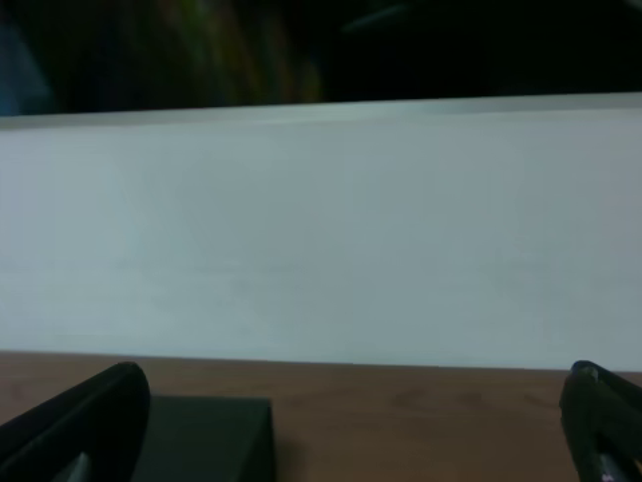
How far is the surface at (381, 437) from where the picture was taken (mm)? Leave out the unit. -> 478
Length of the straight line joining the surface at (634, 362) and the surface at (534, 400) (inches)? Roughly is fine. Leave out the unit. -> 7
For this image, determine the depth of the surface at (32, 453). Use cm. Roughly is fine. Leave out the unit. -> 7
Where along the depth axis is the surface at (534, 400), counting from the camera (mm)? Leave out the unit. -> 524
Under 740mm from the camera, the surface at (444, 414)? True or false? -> True.
